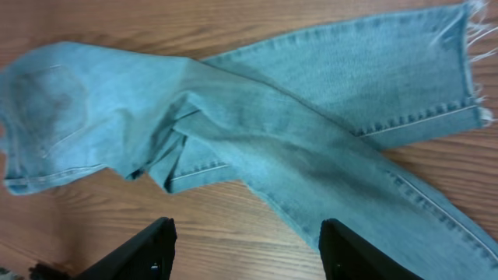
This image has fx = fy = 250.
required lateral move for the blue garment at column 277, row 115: Right.
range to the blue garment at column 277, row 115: 0.32 metres.
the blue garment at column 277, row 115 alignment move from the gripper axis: 0.04 metres to the right, then 0.03 metres down.
